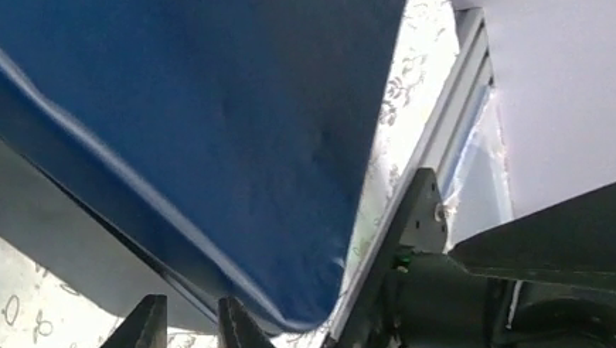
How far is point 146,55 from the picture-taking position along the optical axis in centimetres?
12.8

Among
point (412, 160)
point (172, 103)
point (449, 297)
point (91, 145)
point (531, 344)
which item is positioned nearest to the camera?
point (91, 145)

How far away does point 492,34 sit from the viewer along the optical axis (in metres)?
0.613

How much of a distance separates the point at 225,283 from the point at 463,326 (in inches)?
9.64

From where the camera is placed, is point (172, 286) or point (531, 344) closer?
point (172, 286)

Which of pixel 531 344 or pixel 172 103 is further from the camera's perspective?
pixel 531 344

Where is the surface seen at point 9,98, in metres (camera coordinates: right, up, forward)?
(-0.052, 0.014, 0.101)

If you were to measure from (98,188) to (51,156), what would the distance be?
0.039 ft

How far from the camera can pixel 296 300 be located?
0.553 feet

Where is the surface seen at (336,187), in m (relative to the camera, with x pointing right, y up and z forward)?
(0.008, -0.005, 0.196)

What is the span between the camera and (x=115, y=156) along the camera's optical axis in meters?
0.117

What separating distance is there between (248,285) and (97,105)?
60 millimetres

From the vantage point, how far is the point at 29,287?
0.553 ft

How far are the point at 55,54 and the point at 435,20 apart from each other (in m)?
0.424

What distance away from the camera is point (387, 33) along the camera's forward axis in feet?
0.772

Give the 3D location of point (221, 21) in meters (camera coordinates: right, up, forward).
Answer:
(-0.022, 0.037, 0.153)

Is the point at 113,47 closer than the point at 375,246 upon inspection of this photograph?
Yes

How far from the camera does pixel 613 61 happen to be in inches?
23.42

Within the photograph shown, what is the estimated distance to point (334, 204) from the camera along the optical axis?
0.194 metres

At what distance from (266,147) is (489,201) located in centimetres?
49.7

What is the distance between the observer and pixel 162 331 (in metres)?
0.128

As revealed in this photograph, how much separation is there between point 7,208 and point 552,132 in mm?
605

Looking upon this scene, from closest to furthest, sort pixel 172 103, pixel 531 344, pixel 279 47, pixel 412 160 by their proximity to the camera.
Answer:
pixel 172 103
pixel 279 47
pixel 531 344
pixel 412 160
